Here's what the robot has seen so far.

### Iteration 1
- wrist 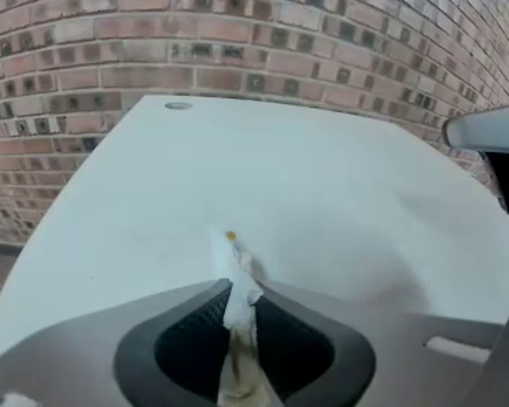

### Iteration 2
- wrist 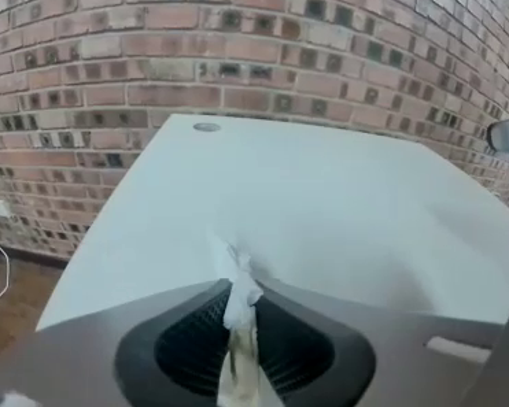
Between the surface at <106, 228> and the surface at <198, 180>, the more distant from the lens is the surface at <198, 180>.
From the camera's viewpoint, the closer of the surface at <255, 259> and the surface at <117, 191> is the surface at <255, 259>.
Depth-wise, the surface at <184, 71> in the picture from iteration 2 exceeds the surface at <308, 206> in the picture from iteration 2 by 16.3 cm.
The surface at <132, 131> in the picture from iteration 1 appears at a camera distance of 26.3 cm.
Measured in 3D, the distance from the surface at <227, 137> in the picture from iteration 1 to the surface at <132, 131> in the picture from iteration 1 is 14.4 cm.
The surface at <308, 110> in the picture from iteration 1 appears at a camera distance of 51.1 cm.
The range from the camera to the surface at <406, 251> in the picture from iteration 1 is 17.7 cm.
